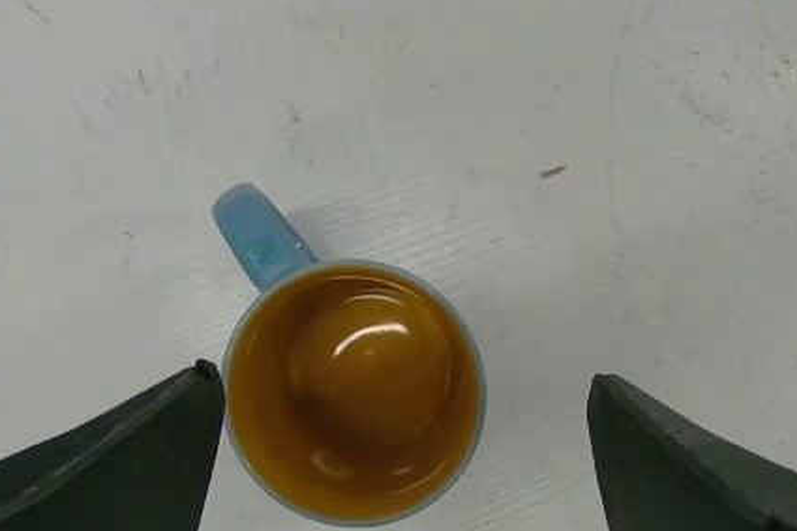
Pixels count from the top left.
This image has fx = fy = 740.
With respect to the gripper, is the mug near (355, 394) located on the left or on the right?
left

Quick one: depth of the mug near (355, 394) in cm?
26.1 cm

